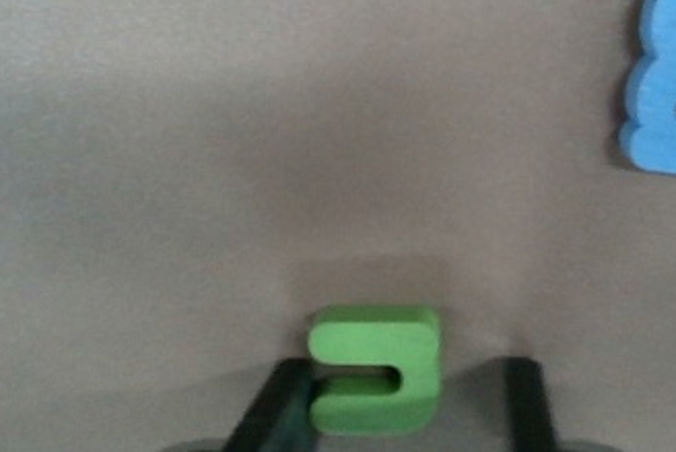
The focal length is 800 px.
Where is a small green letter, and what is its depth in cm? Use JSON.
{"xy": [398, 339], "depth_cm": 14.2}
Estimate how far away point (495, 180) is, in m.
0.147
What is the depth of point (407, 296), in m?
0.152
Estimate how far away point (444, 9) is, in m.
0.141
